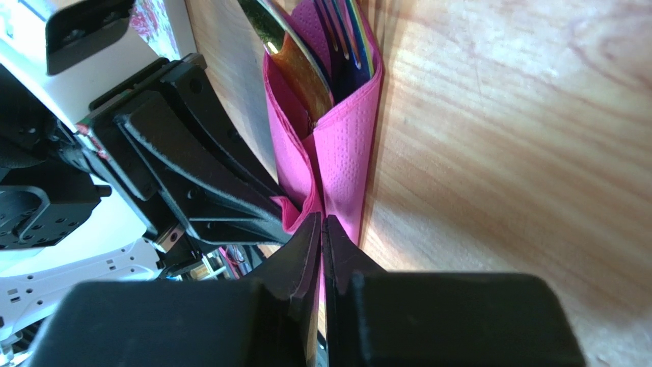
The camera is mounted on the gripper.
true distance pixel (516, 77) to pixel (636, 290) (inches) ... 2.0
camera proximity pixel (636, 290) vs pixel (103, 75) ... pixel (636, 290)
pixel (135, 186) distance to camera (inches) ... 6.5
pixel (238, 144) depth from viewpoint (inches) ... 7.2
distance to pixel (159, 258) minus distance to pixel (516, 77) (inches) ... 17.5
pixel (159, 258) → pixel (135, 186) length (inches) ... 15.8
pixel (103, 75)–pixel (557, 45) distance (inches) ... 6.9
